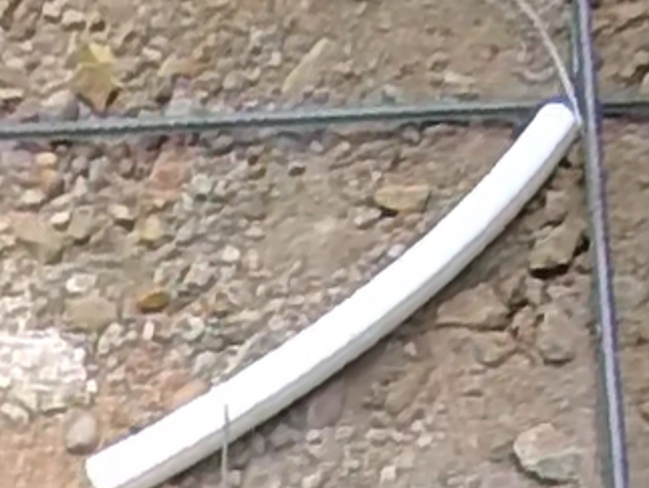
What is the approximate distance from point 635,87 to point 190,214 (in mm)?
266

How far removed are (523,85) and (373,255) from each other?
0.146 meters

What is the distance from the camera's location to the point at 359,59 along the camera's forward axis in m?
0.788

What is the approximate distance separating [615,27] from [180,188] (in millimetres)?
275

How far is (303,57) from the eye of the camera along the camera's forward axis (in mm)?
795

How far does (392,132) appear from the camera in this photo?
75.6 centimetres

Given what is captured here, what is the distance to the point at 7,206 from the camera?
0.738 m

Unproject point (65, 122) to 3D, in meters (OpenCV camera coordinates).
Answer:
(-0.146, -0.068, 0.767)

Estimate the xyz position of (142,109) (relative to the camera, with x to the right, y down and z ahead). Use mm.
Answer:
(-104, -76, 775)

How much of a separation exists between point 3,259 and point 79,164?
71mm

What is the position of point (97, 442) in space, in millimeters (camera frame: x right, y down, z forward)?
(-111, 98, 650)

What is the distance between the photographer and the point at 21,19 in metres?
0.822

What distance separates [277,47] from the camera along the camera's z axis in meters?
0.800

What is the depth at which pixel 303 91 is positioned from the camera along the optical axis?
777 millimetres

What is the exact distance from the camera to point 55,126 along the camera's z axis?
0.766 m

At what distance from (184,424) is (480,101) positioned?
0.878 ft

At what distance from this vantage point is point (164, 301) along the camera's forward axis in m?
0.698

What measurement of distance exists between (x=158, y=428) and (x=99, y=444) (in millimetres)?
43
